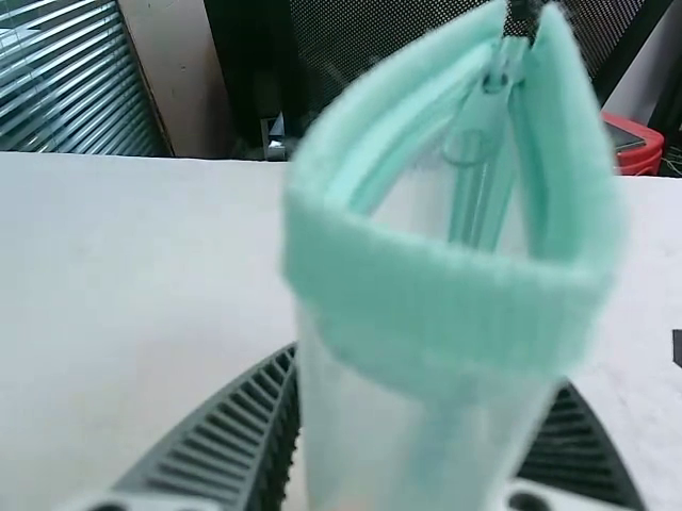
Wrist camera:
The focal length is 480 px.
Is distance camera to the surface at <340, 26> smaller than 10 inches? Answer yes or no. no
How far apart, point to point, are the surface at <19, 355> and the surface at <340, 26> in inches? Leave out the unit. 18.0
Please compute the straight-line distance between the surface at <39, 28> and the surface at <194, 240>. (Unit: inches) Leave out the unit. 25.4
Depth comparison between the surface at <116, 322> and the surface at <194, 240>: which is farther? surface at <194, 240>
